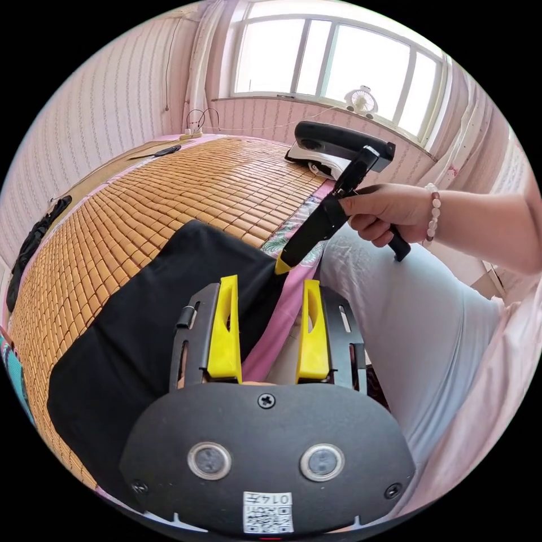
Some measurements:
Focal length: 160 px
Query: How do the surface at x=176, y=275 and the surface at x=158, y=319 compare, which is closer to the camera? Format: JSON
Result: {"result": "surface at x=158, y=319"}
Query: distance from the surface at x=158, y=319 to the surface at x=206, y=247 (cm)? Roughly is fine. Format: JSON
Result: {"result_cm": 12}
Query: Please tell me the depth of the surface at x=155, y=262 as seen from the camera. (in cm) Roughly is fine. Format: JSON
Result: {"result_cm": 20}
